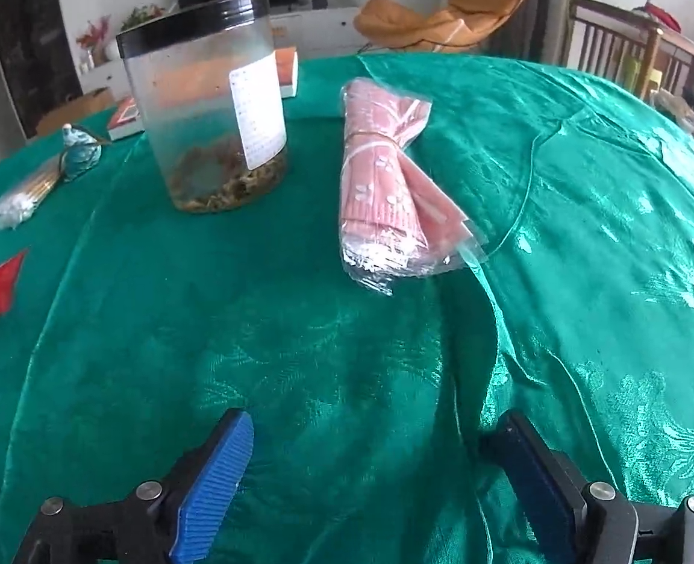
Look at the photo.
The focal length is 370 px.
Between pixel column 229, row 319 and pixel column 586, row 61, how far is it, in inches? 94.4
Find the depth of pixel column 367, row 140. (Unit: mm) 177
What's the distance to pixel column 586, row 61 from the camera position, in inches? 61.2
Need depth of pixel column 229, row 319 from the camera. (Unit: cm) 14.8
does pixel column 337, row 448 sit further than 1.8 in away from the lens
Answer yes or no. yes
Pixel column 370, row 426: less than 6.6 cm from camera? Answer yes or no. no
